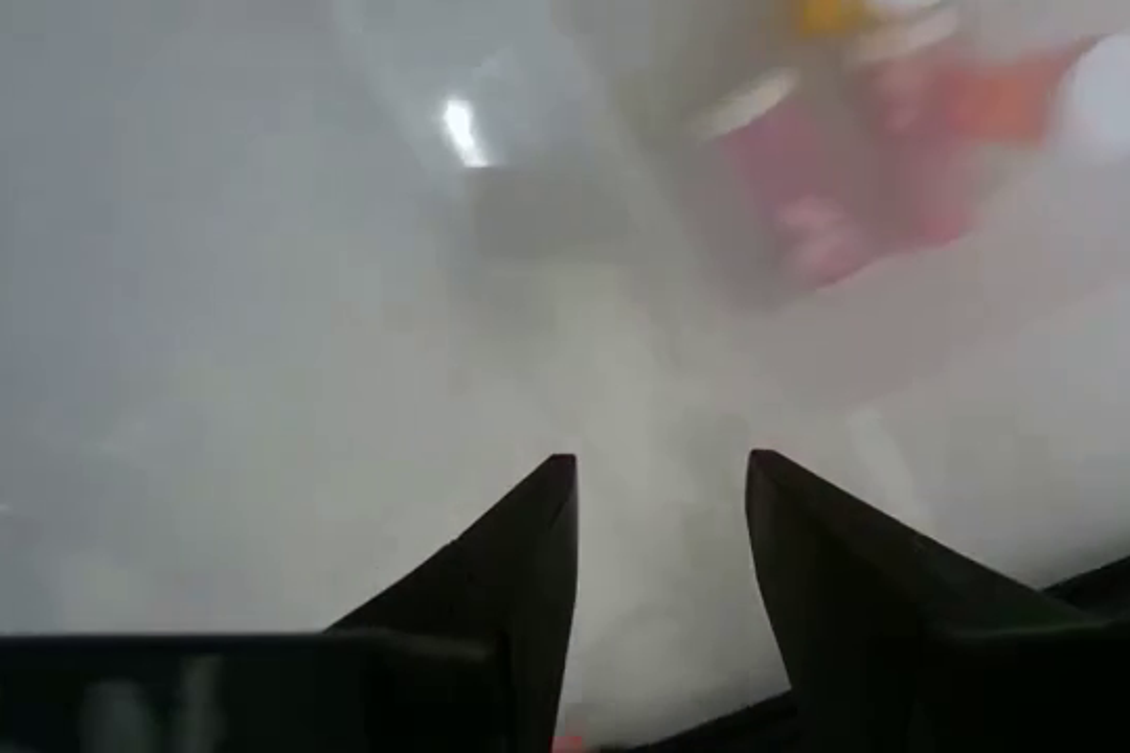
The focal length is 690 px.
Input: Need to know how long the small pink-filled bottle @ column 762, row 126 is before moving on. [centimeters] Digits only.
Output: 6.8
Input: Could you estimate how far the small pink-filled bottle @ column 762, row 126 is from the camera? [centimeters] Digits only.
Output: 21.1
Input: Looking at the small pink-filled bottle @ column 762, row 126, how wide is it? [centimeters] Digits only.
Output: 2.8
